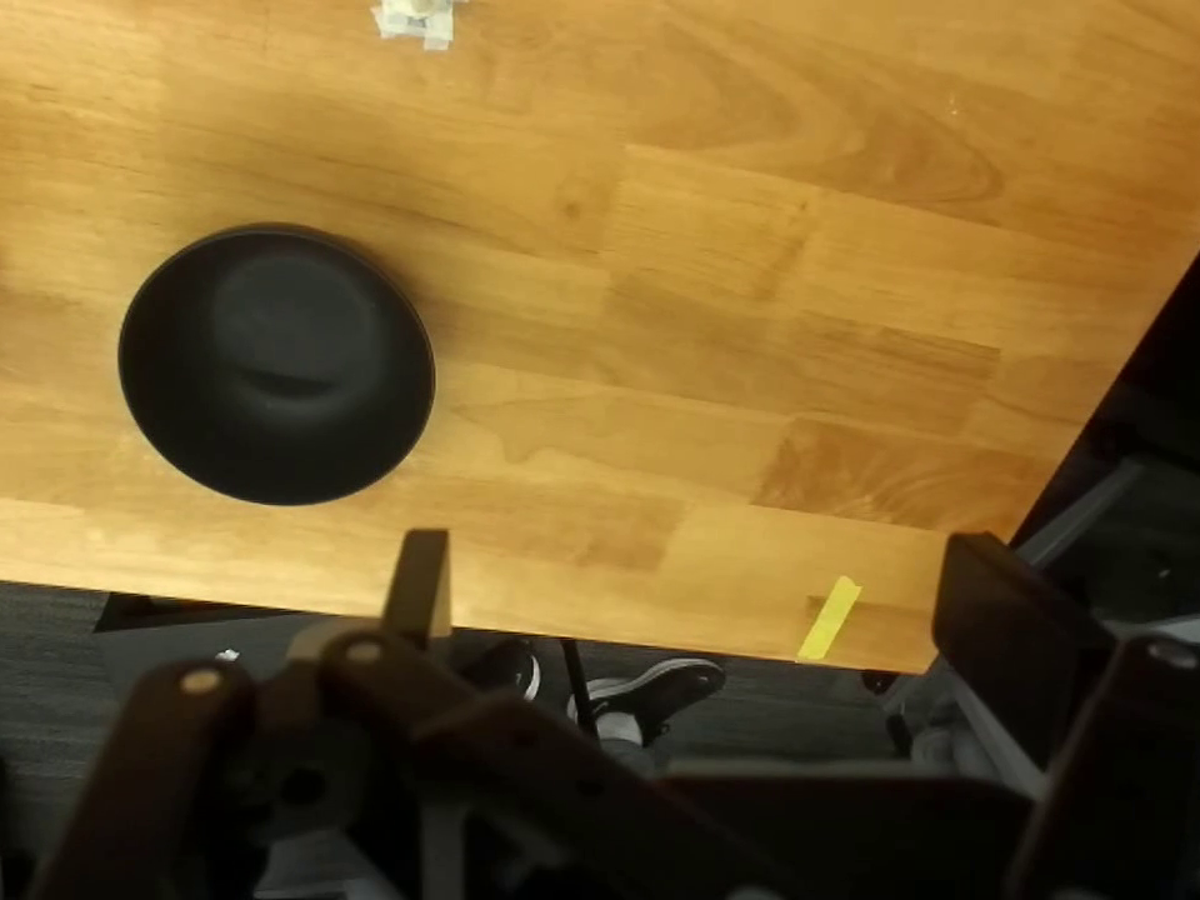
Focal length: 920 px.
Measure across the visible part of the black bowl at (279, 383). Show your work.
Physical size ≈ 17.0 cm
Opposite edges: (168, 260), (383, 475)
Apparent size = sqrt((383 - 168)^2 + (475 - 260)^2) = 304 px
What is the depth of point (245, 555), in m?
0.65
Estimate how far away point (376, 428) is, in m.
0.56
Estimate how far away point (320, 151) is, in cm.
50.8
